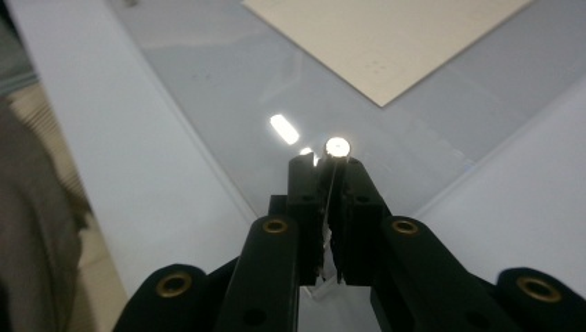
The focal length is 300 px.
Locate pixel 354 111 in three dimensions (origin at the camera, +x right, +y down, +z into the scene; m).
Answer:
(0.035, -0.031, 0.170)

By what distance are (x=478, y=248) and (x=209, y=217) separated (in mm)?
120

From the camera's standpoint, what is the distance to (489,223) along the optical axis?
0.14 m

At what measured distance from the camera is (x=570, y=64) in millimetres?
192

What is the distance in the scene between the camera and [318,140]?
0.521 feet

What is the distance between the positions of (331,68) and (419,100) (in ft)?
0.18

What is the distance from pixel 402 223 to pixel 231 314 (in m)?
0.04

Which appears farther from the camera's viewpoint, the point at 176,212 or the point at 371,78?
the point at 371,78

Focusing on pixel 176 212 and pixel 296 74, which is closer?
pixel 176 212

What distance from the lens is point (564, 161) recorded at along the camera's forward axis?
0.15 meters

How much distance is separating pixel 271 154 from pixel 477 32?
174 millimetres

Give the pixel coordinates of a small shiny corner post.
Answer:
(339, 145)

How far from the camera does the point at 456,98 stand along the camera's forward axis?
17.5cm

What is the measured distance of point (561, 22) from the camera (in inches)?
8.52

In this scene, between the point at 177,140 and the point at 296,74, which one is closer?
the point at 177,140

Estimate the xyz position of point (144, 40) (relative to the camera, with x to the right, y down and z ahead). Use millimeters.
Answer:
(-101, -85, 204)

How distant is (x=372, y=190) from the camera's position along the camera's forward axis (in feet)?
0.26

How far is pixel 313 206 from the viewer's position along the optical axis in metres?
0.08
